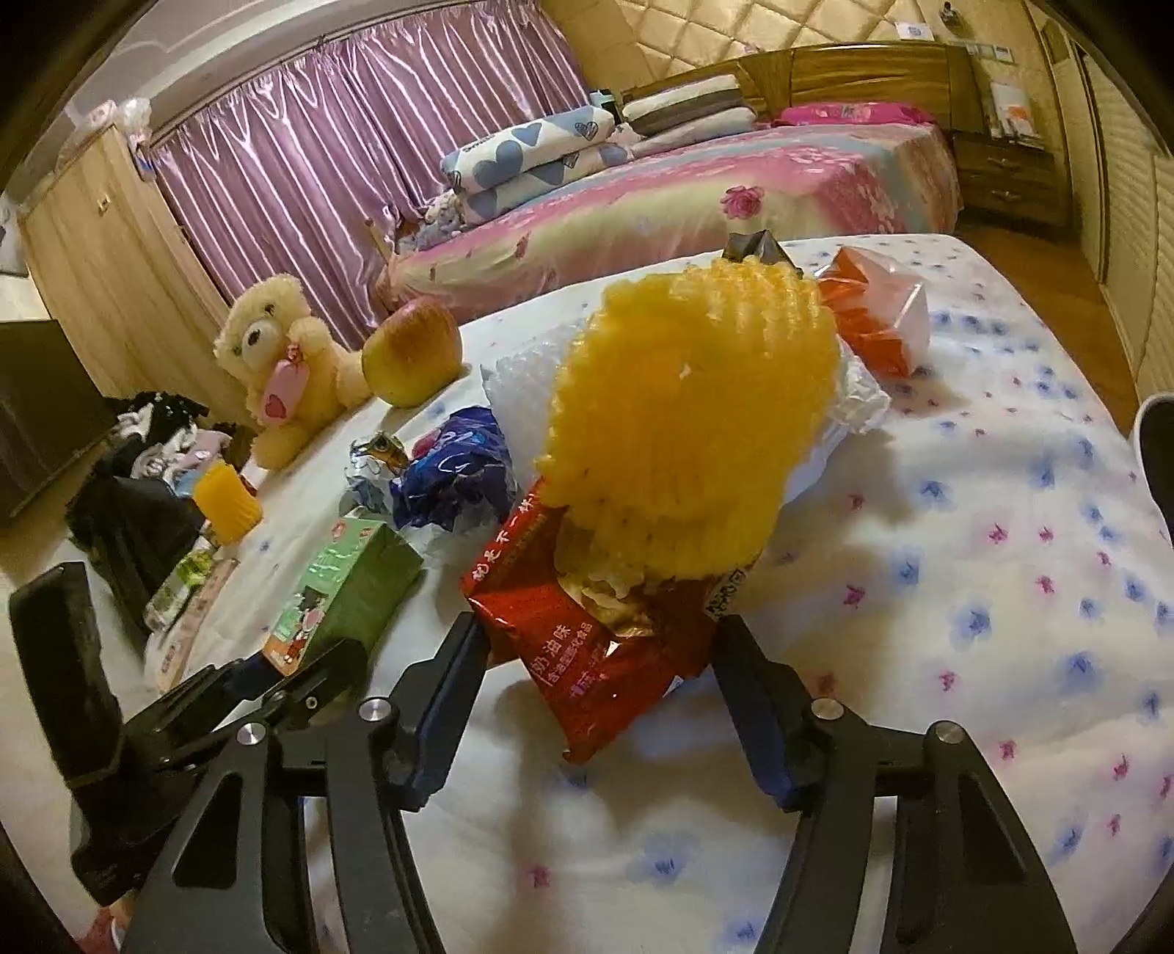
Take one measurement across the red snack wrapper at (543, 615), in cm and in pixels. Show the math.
True size ≈ 6.2 cm
Edges: (462, 580), (683, 677)
Size in the image = √((683 − 462)² + (677 − 580)²) = 241 px
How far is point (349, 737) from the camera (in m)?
0.06
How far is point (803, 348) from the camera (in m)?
0.10
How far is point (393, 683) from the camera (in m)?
0.17
